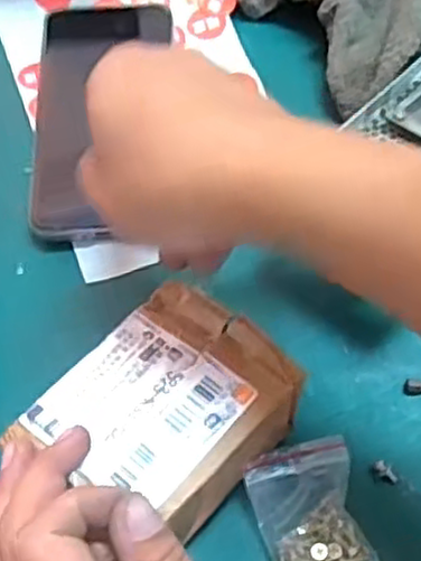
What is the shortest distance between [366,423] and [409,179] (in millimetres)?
174

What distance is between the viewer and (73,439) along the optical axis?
31.1 cm

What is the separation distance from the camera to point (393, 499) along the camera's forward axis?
34.8 centimetres

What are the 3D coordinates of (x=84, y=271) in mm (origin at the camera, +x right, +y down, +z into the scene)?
(-66, -4, 427)

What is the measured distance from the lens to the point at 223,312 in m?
0.350

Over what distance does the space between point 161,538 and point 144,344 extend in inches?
3.69

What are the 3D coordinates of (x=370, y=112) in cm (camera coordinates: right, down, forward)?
(8.6, -8.8, 42.8)

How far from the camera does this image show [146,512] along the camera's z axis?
0.284m

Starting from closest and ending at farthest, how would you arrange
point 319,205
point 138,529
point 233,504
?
point 319,205, point 138,529, point 233,504

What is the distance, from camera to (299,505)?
340 mm

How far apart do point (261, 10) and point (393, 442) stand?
0.291m

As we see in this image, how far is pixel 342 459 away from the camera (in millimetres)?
346

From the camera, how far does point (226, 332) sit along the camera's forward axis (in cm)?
34.2

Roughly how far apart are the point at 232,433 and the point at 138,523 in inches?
2.32

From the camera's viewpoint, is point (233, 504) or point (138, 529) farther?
point (233, 504)

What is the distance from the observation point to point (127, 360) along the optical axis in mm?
345

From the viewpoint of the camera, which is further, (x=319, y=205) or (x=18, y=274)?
(x=18, y=274)

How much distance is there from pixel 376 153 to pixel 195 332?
0.143 meters

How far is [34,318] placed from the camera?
1.366 feet

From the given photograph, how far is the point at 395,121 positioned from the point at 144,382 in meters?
0.197

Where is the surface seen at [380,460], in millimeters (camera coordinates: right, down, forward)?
(79, 84, 354)

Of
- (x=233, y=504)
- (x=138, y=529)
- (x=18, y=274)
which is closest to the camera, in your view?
(x=138, y=529)
